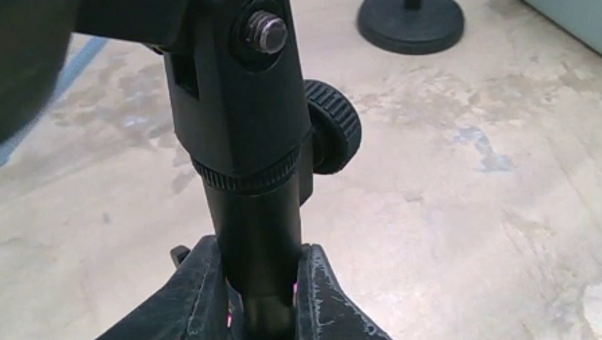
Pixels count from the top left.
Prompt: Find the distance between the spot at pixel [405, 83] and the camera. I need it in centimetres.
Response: 53.3 cm.

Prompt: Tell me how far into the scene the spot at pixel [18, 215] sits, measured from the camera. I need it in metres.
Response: 0.431 m.

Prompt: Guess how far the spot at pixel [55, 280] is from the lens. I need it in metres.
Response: 0.392 m.

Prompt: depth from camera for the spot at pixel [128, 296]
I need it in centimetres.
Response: 38.3 cm.

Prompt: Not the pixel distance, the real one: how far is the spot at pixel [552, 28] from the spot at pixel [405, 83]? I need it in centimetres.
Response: 18.5 cm.

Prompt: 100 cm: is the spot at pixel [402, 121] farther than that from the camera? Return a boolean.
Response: False

